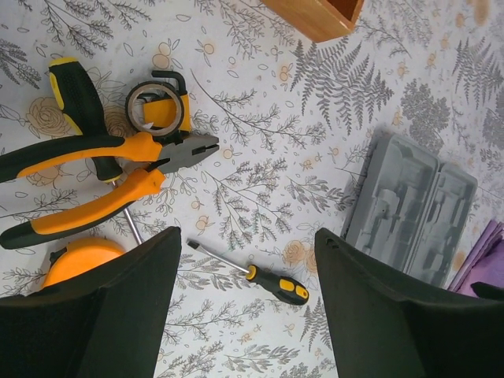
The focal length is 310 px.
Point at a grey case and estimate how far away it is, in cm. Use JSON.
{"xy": [415, 198], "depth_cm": 41.4}
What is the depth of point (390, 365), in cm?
7.1
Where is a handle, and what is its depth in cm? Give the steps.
Position in the image: (287, 289)
Endpoints: (273, 295), (280, 275)
Size in pixels = sqrt((280 - 273)**2 + (295 - 275)**2) = 21 px
Real size ~ 2.1 cm
Distance from the camera = focal length * real size / size in pixels = 310 * 2.1 / 21 = 31.0 cm
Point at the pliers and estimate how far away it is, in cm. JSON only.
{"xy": [190, 149], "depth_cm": 24.4}
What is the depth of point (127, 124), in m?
0.232
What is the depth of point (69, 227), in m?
0.196
